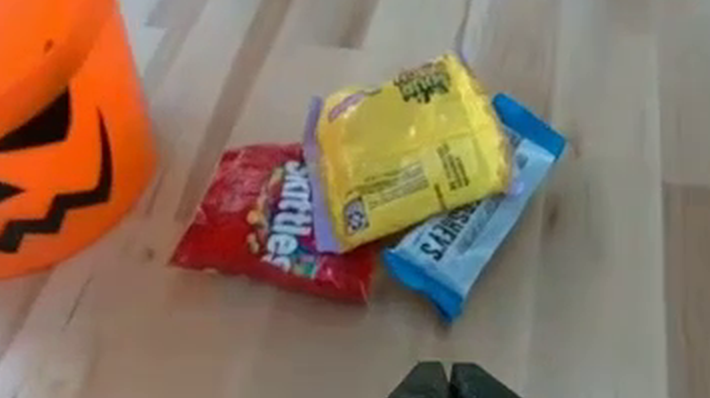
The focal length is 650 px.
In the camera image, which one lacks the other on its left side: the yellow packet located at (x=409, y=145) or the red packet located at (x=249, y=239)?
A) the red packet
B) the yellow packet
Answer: A) the red packet
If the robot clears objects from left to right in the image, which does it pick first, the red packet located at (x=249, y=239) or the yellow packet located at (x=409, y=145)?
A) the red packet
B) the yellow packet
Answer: A) the red packet
